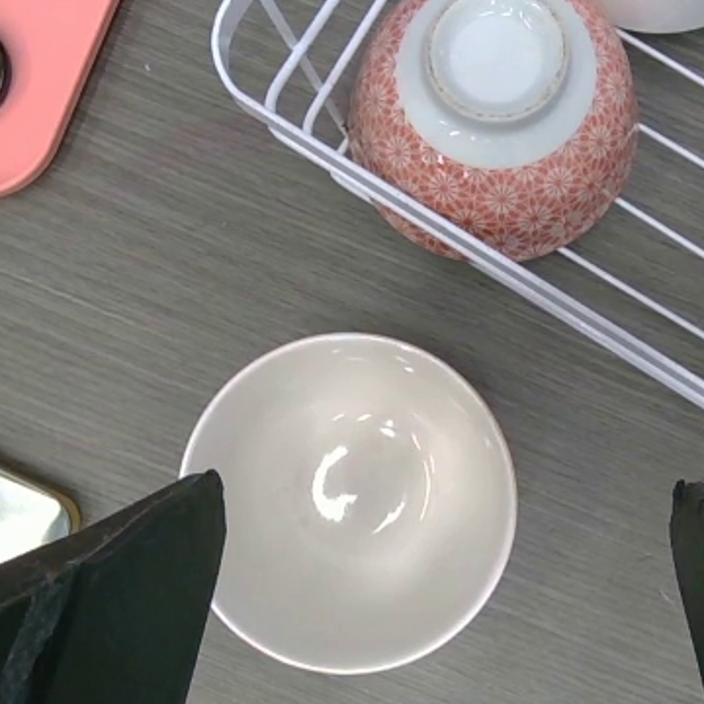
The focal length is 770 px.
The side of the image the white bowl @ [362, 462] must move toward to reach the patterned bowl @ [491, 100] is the right.
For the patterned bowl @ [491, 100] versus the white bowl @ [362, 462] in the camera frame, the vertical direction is up.
